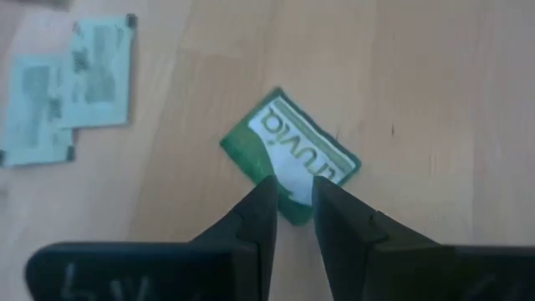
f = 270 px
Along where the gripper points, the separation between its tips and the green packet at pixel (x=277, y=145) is 1.9 centimetres.
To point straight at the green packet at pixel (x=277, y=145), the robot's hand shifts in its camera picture up.
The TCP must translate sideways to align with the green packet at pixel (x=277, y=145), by 0.6 centimetres to the left.
